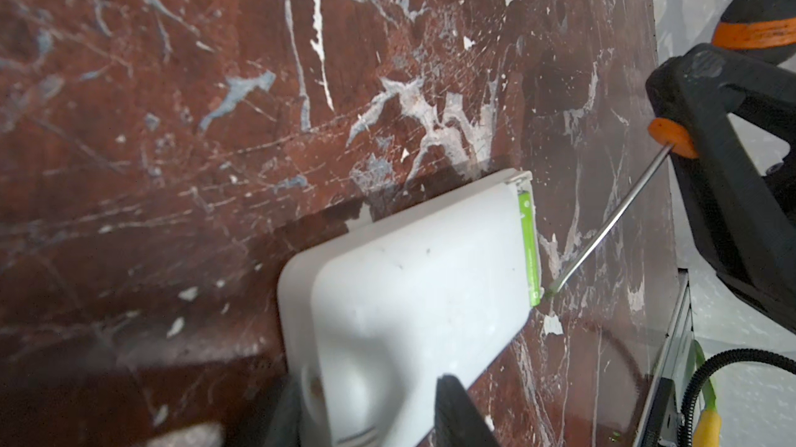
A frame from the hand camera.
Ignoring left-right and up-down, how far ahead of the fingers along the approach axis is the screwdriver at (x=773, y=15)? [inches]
Around 3.2 inches
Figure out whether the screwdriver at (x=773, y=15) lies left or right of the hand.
Right
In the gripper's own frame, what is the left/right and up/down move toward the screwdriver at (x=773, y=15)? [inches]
Right: 5.5 inches / up: 2.6 inches
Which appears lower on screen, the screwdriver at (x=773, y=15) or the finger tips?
The finger tips
